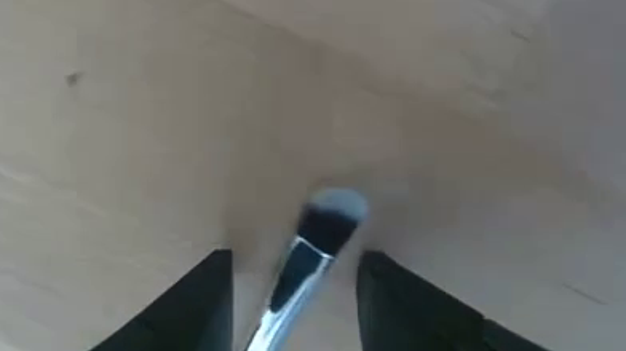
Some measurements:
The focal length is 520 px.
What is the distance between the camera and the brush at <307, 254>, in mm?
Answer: Approx. 106 millimeters
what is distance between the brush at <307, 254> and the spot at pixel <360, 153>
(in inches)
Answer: Approx. 0.9 inches
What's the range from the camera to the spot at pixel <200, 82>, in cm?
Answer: Approx. 9.7 centimeters
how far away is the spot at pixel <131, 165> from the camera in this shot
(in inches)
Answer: Approx. 4.1 inches
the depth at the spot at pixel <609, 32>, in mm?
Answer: Approx. 88 millimeters
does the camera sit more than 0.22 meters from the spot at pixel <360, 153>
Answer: No
